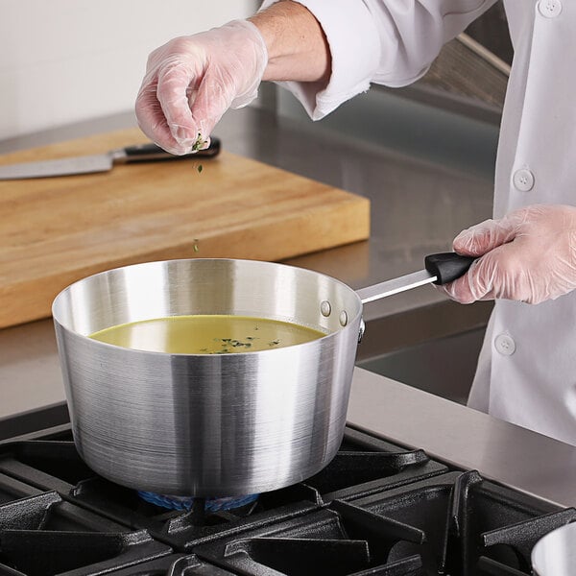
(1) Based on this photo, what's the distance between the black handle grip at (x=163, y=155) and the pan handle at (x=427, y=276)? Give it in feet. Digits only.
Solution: 2.6
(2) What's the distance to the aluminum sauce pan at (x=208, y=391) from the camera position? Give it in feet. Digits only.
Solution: 4.0
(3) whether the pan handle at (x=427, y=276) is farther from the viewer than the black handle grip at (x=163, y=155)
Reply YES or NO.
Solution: NO.
